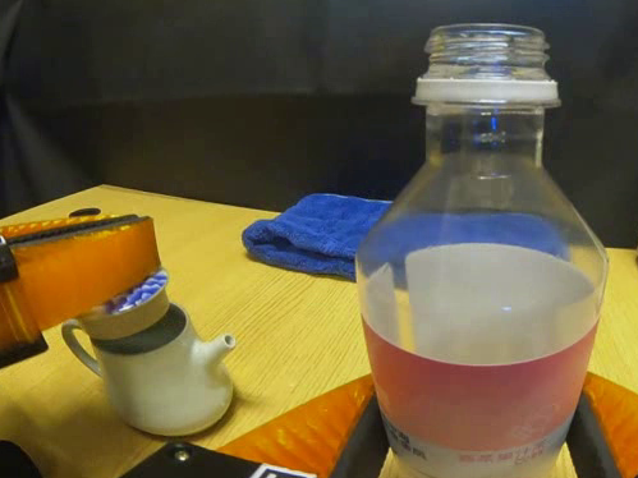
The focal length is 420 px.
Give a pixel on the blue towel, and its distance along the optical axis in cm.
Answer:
[317,231], 42.4 cm

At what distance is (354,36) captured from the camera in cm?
43.6

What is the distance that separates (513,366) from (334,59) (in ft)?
1.549

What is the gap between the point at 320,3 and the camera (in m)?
0.436

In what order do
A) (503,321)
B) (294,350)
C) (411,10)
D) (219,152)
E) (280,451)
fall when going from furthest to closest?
(219,152), (411,10), (294,350), (280,451), (503,321)

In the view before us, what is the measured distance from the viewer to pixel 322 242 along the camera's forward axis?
0.405 m

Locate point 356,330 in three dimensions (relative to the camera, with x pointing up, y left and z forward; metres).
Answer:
(-0.079, -0.025, 0.307)

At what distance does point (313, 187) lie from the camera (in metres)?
0.551

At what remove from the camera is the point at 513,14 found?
34.8 cm

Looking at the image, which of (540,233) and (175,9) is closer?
(540,233)

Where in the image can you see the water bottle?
(482,294)

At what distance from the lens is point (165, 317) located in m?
0.203

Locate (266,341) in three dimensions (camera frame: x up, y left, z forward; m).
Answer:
(-0.086, 0.044, 0.301)

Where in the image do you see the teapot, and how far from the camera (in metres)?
[159,381], 0.195 metres

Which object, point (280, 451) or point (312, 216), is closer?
point (280, 451)

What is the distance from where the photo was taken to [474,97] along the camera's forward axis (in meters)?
0.077

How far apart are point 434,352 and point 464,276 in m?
0.021

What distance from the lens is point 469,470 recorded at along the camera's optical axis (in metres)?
0.099

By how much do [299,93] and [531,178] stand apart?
0.466 metres

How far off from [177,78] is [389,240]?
60.9 cm
